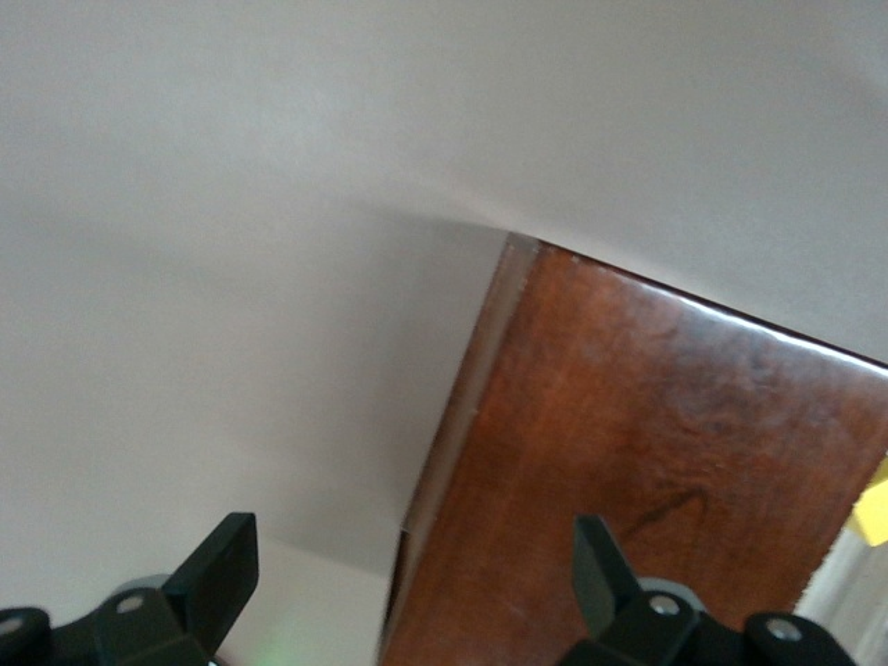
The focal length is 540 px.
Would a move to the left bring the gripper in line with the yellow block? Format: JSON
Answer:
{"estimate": false}
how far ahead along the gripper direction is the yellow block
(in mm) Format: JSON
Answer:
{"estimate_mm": 225}
